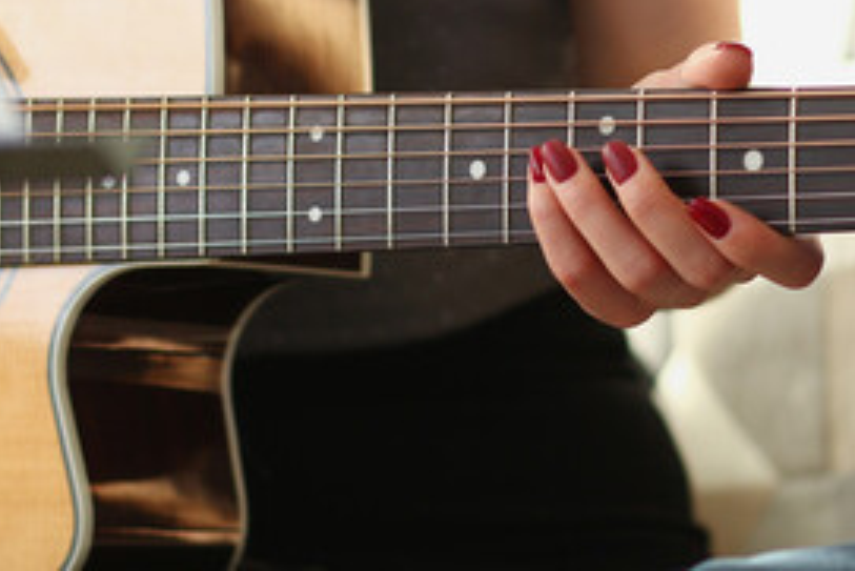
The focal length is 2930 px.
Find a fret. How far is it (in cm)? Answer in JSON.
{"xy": [112, 187], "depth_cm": 105.8}
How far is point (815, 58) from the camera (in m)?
1.35
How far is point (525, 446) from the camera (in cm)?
127.1
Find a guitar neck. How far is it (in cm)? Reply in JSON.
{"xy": [490, 140], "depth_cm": 99.5}
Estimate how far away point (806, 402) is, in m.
1.35
